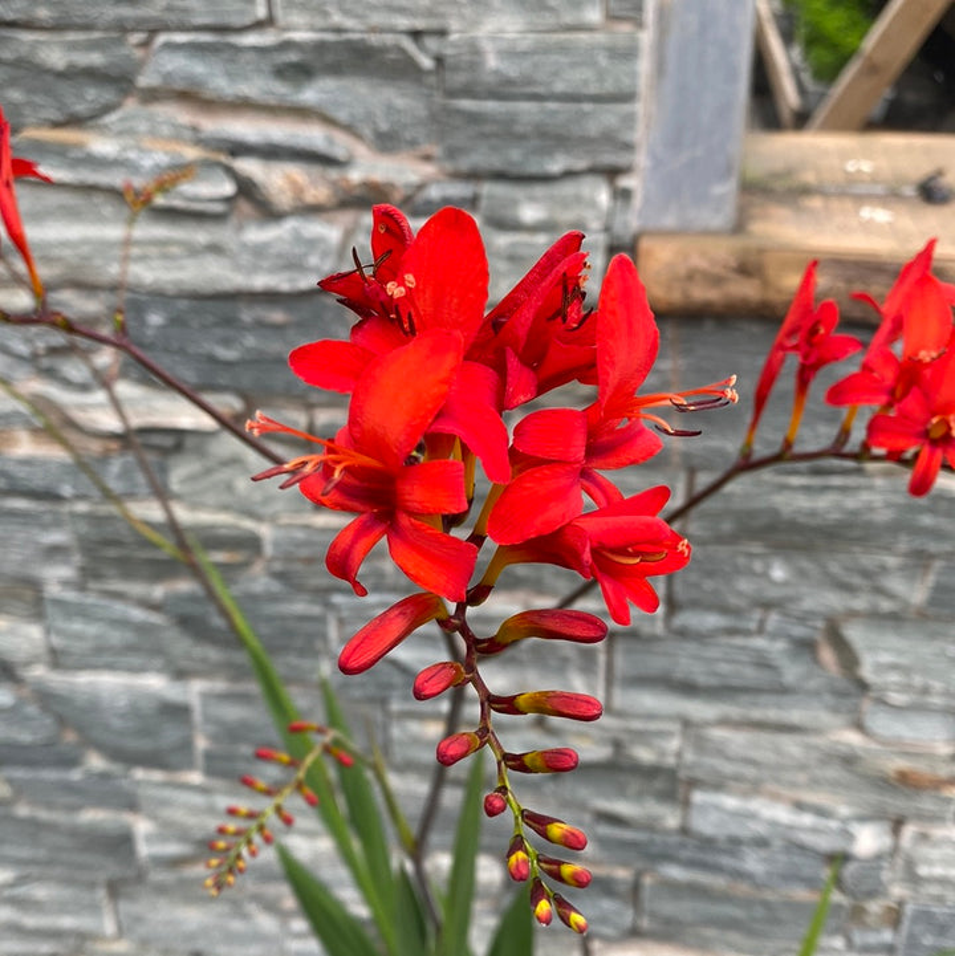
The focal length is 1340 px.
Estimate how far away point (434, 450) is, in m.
0.323
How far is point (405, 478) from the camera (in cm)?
30.2
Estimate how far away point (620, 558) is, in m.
0.308
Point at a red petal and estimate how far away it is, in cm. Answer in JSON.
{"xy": [624, 333], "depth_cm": 29.9}
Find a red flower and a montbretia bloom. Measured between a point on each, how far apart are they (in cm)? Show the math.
Red flower: at (597, 428), depth: about 31.4 cm
Montbretia bloom: at (393, 470), depth: about 30.4 cm
Gap across the image: about 4.8 cm
Depth gap = 31.4 - 30.4 = 1.0 cm
Total distance = sqrt(gap across the image^2 + depth gap^2) = sqrt(4.8^2 + 1.0^2) = 4.9 cm
